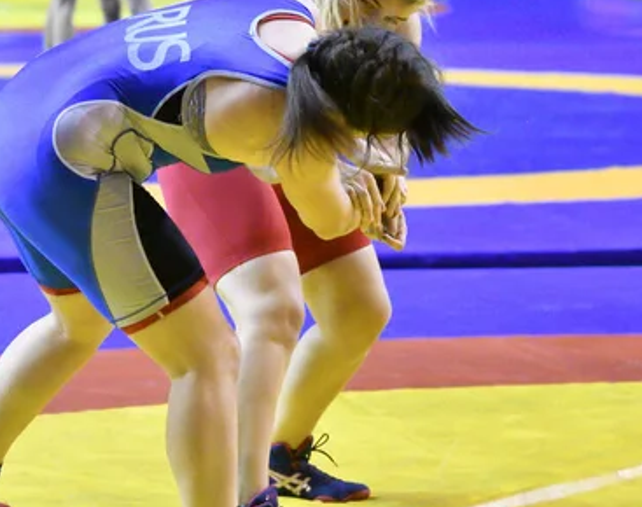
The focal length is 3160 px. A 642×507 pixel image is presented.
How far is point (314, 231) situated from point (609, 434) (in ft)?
4.33

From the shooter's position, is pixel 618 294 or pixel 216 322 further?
pixel 618 294

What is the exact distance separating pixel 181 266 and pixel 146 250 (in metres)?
0.07

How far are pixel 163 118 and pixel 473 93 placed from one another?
38.3 ft

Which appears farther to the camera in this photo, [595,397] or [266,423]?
[595,397]

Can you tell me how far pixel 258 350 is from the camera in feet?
18.1

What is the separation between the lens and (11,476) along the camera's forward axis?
609 cm

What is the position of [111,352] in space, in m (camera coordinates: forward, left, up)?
(7.89, 0.53, -0.25)

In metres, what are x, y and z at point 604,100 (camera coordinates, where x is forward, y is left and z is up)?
(15.86, -1.42, 0.77)

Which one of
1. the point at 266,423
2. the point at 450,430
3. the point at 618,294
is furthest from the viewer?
the point at 618,294

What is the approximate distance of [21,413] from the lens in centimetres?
546

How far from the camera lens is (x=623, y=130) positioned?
13979mm

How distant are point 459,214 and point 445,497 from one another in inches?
198

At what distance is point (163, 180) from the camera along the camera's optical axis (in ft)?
19.5

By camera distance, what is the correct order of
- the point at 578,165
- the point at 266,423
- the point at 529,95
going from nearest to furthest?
the point at 266,423, the point at 578,165, the point at 529,95

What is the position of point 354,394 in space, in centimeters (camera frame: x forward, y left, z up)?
(713, -8, -32)

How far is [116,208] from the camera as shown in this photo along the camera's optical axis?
484 centimetres

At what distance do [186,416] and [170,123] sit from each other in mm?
447

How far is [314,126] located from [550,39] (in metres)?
17.2

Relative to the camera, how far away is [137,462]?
623 cm

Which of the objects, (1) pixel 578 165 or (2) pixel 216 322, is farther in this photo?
(1) pixel 578 165

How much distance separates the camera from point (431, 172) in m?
12.5

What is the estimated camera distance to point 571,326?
27.8 ft
